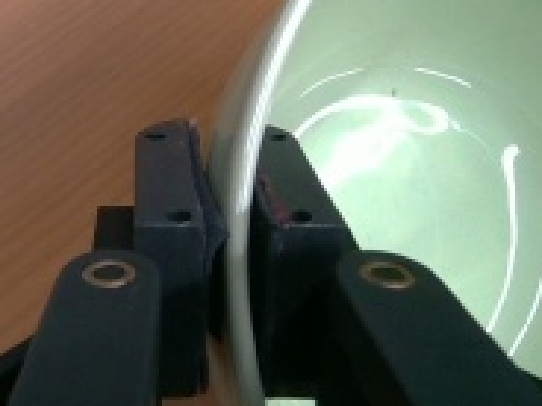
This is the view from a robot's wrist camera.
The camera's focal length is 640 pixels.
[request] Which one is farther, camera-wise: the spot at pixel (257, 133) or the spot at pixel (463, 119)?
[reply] spot at pixel (463, 119)
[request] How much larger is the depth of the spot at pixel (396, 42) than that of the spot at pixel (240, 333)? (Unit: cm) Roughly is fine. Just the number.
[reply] 9
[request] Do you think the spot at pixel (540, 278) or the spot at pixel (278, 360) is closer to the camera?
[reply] spot at pixel (278, 360)
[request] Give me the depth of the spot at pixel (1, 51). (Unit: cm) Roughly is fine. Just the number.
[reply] 14
